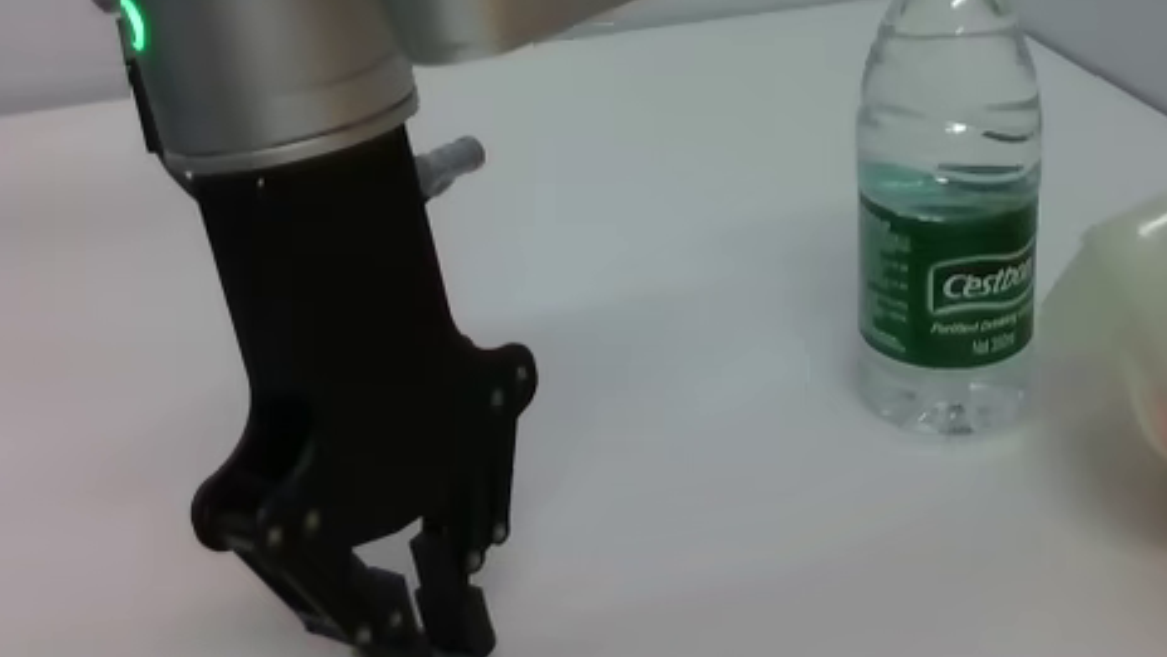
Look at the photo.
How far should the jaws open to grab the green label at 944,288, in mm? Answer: 56 mm
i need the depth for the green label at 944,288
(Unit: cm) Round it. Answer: 48 cm
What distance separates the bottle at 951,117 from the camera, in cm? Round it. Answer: 47 cm
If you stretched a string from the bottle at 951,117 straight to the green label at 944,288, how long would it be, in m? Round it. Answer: 0.06 m
